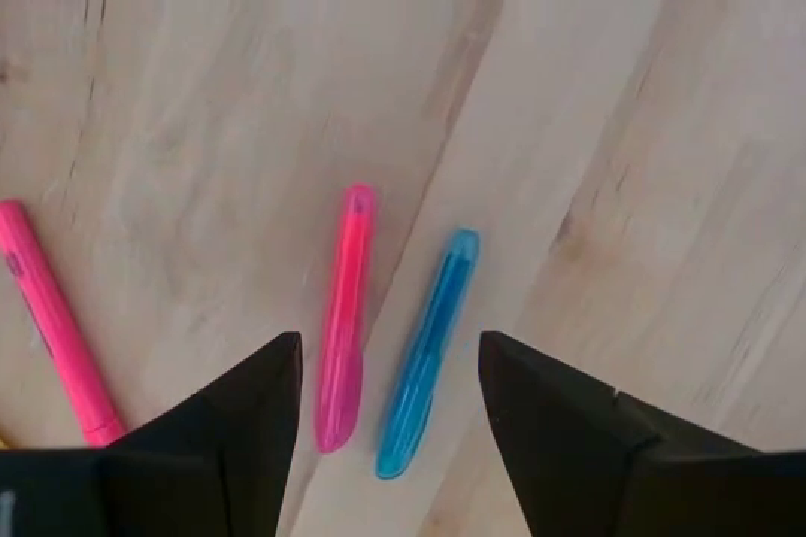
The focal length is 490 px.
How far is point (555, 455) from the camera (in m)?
0.075
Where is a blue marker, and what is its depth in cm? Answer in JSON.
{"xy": [426, 360], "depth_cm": 15.8}
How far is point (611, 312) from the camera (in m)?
0.166
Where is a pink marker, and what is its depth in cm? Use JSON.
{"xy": [342, 343], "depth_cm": 15.4}
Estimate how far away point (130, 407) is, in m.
0.161
